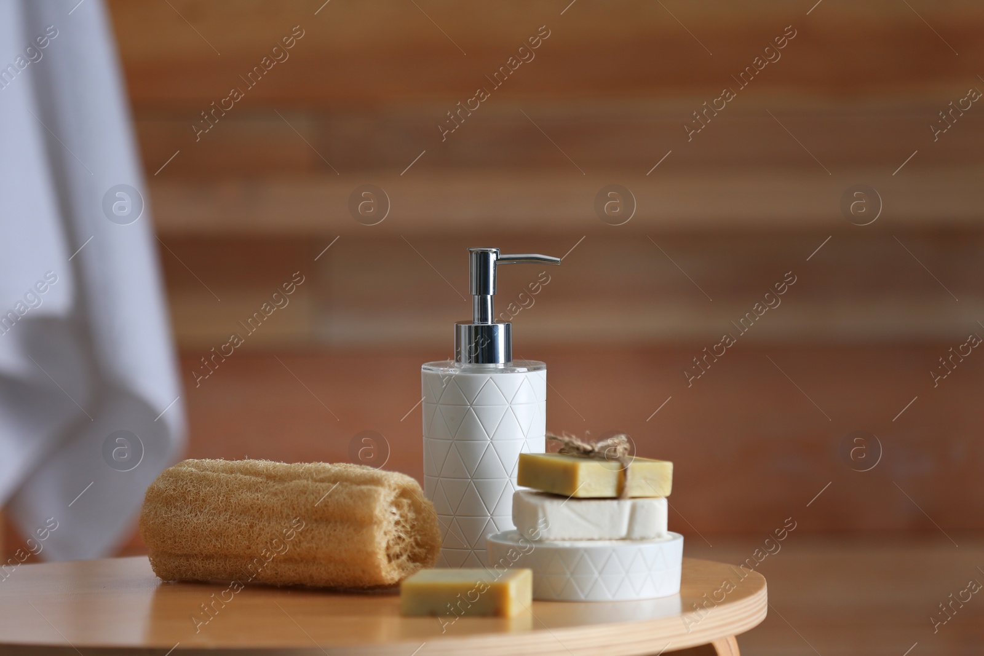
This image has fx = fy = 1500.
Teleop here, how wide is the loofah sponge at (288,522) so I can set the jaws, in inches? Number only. 2.6
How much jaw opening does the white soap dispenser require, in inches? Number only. 2.8
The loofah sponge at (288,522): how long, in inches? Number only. 6.4
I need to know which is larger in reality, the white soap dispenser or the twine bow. white soap dispenser
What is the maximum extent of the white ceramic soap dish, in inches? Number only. 3.9
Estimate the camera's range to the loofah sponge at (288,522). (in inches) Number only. 31.9
